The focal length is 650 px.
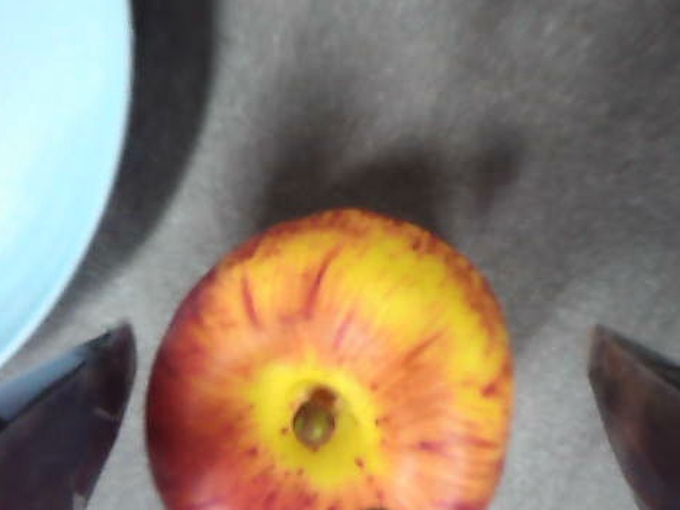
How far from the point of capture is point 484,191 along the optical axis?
0.538ft

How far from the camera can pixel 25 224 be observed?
16.0 cm

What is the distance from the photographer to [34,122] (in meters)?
0.159

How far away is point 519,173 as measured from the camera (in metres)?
0.163

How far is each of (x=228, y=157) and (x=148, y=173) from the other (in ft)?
0.068

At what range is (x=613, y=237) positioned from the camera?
16.5 cm

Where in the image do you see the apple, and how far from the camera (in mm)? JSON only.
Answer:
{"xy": [333, 379], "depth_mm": 109}

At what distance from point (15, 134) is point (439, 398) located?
12.1 centimetres

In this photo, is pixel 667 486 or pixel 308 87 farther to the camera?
pixel 308 87

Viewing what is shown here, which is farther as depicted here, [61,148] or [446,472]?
[61,148]

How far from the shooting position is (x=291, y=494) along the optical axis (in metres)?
0.112

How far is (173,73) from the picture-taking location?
0.162 meters

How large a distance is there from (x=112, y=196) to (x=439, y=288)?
9.7 centimetres

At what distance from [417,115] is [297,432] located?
8.6 centimetres

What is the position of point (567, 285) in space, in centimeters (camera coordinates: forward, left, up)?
(16.8, -5.9, -0.8)

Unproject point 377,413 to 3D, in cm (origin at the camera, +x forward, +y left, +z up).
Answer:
(10.8, -0.6, -2.6)

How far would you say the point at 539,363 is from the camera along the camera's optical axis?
0.172 m

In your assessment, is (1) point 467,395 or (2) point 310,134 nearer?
(1) point 467,395
